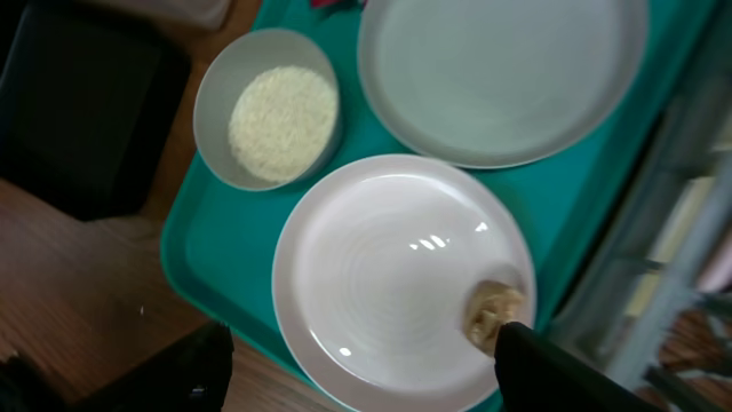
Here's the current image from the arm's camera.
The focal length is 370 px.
### If I poke the brown morsel at pixel (x=493, y=315) on its left side, will it slide toward the centre of the photo?
no

### From the camera's perspective, if the gripper moves sideways to knock the brown morsel at pixel (x=493, y=315) aside, is the gripper side closest to the brown morsel at pixel (x=493, y=315) its left or right?
right

